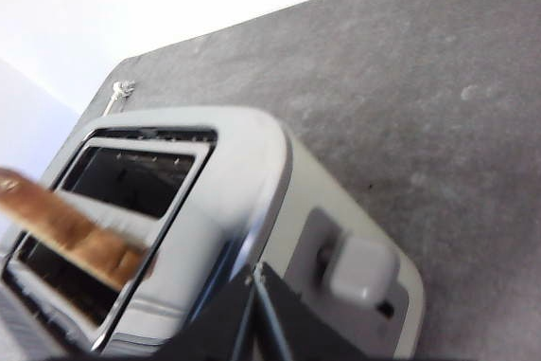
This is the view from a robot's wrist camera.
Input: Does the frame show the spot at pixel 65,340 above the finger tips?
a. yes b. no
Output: b
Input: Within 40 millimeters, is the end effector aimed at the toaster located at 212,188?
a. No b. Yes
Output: b
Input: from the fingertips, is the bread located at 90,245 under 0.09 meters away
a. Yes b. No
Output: b
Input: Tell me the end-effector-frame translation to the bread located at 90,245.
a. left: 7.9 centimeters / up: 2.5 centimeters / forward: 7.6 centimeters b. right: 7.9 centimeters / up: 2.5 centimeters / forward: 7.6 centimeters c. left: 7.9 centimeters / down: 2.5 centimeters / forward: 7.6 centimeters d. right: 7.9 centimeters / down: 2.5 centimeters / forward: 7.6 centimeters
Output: c
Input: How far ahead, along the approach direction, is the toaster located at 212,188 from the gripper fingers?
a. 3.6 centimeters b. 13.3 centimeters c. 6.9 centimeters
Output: c
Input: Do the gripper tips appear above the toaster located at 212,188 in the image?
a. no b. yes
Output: a
